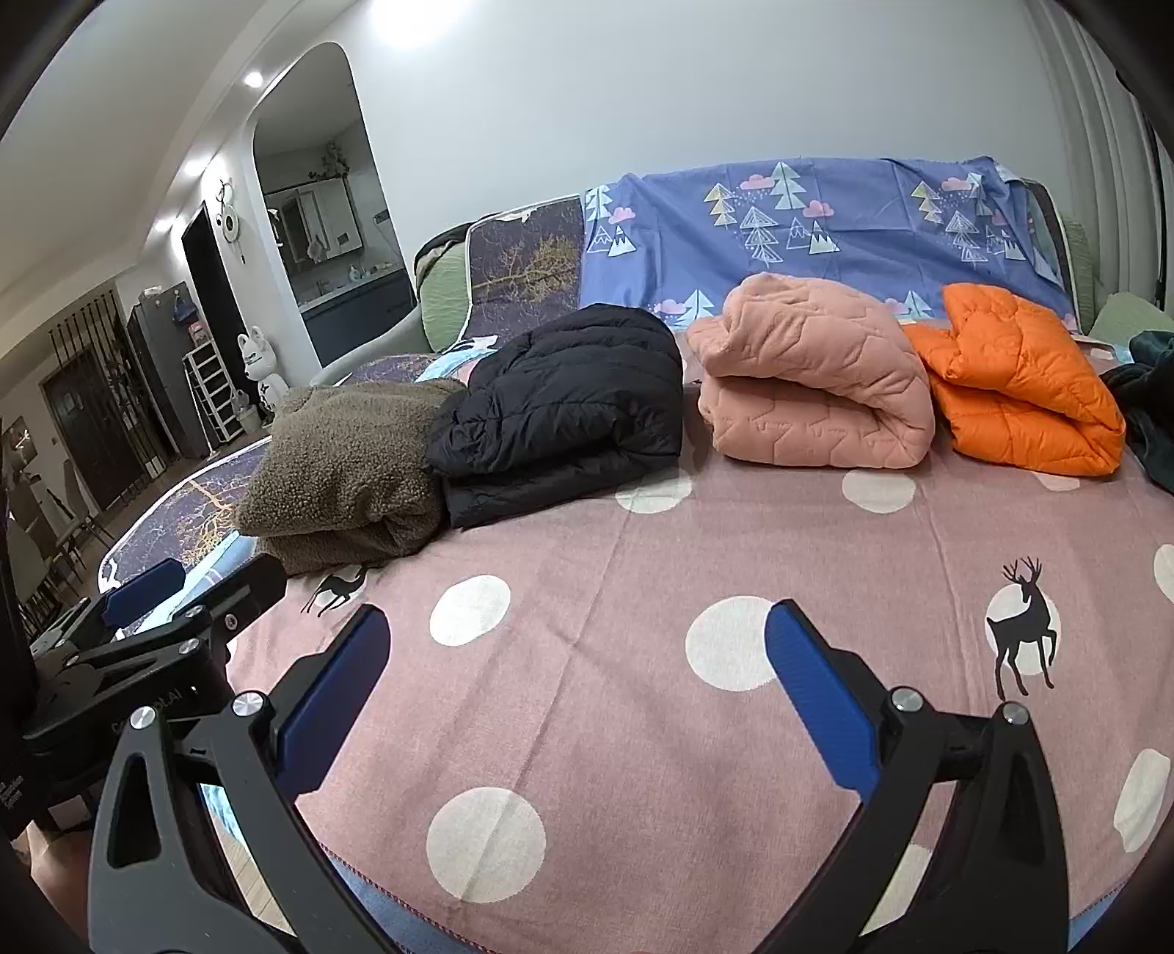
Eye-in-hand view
the jacket @ (572, 412) est. width: 27.7 centimeters.
